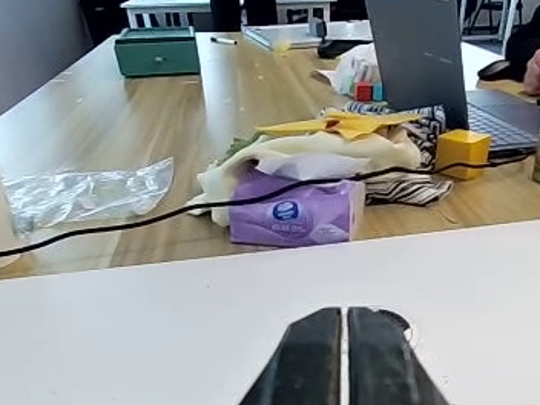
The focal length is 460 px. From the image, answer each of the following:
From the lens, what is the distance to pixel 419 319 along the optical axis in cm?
31.5

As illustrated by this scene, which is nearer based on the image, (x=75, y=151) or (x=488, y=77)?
(x=75, y=151)

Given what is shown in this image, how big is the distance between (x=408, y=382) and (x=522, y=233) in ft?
1.33

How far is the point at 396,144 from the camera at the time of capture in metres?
0.47

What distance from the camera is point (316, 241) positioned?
43.3 centimetres

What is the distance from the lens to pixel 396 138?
0.52 m

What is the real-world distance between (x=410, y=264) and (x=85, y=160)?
1.531ft

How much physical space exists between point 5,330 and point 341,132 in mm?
331

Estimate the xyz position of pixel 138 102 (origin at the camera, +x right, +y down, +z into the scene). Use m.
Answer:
(-0.233, -0.176, 0.924)

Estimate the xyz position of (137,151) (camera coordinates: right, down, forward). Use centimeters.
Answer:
(-17.9, -6.6, 68.6)

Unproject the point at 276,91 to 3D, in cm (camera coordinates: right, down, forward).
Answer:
(1.7, -21.2, 95.2)

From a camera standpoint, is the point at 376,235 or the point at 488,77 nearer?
the point at 376,235

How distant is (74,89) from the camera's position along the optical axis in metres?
1.03

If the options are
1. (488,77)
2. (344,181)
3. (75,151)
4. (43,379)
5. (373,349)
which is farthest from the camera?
(488,77)

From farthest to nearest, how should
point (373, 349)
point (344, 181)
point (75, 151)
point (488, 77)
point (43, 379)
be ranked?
point (488, 77)
point (75, 151)
point (344, 181)
point (43, 379)
point (373, 349)

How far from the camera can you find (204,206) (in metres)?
0.46

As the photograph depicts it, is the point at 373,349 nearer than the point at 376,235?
Yes

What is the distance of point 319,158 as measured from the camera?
0.45 meters

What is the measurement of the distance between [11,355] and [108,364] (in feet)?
0.23

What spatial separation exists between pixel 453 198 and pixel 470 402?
0.31 m

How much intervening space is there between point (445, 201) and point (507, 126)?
266mm

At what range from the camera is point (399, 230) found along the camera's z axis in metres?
0.46

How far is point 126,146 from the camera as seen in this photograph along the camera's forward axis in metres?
0.71
